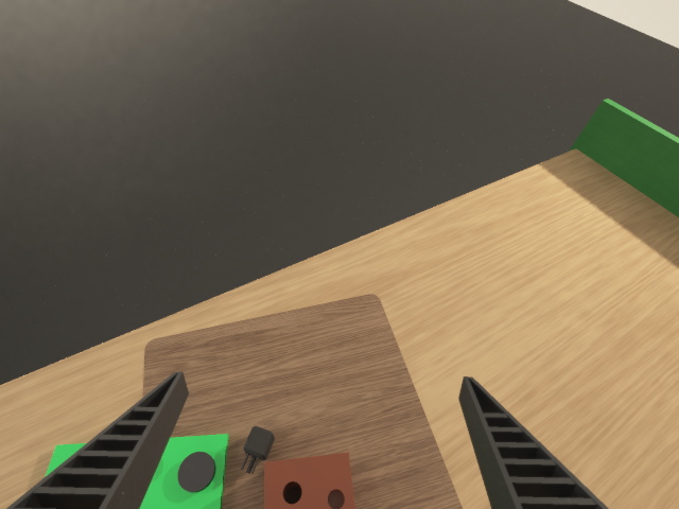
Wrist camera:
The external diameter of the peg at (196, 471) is 4.0 cm.
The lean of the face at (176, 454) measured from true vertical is 90°.
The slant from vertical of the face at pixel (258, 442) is 89°.
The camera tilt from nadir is 38°.
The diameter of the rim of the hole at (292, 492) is 2.0 cm.
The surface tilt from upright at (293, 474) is 90°.
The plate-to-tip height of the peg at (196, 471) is 0.8 cm.
